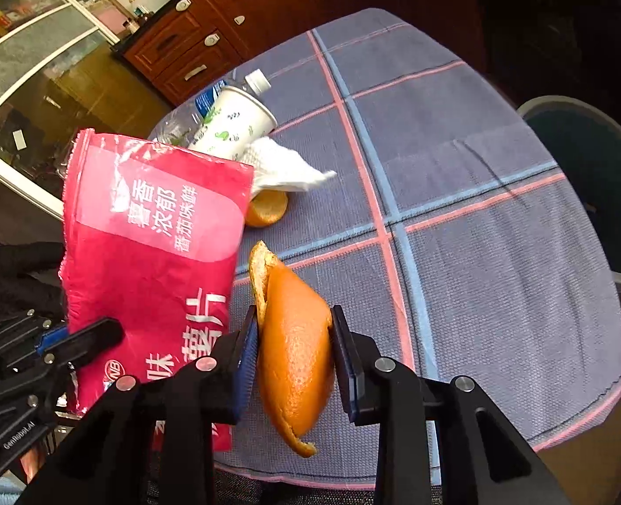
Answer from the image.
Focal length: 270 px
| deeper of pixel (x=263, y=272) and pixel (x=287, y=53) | pixel (x=287, y=53) |
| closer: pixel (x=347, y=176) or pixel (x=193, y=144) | pixel (x=347, y=176) |
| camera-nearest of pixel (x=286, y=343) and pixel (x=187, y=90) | pixel (x=286, y=343) |
